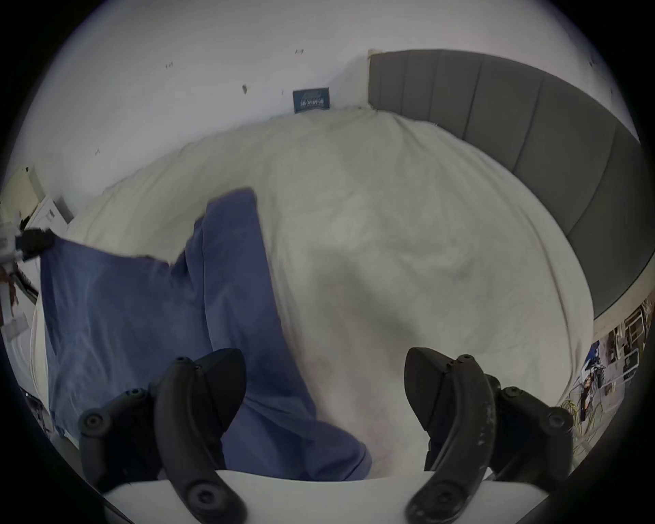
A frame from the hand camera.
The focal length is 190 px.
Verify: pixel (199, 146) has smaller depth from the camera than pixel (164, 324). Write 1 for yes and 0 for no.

0

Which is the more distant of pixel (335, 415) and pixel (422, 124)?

Pixel (422, 124)

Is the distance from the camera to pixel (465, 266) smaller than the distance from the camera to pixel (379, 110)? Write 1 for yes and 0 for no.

1

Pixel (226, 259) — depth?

Approximately 17.9 cm

